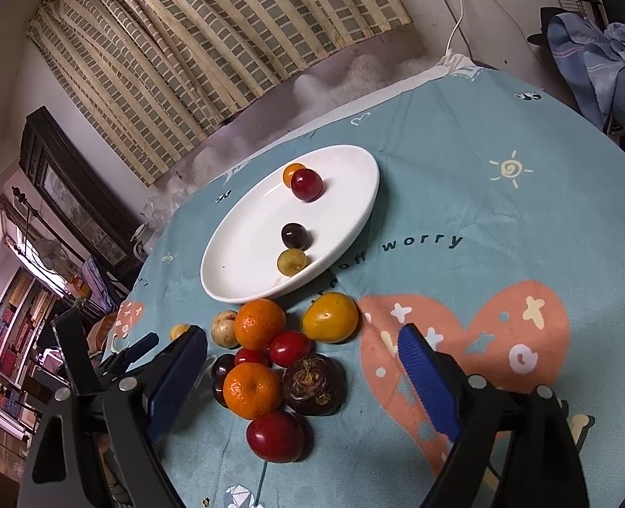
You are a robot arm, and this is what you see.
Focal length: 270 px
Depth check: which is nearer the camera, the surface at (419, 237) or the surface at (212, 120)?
surface at (419, 237)

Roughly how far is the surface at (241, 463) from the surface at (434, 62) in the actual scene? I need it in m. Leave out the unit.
1.190

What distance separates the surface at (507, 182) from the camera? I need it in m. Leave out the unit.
0.181

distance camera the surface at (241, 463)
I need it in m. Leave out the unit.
0.159

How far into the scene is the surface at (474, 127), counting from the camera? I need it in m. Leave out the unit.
0.246

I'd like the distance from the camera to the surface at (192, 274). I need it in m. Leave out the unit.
0.413

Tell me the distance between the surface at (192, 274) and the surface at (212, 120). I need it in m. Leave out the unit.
0.715

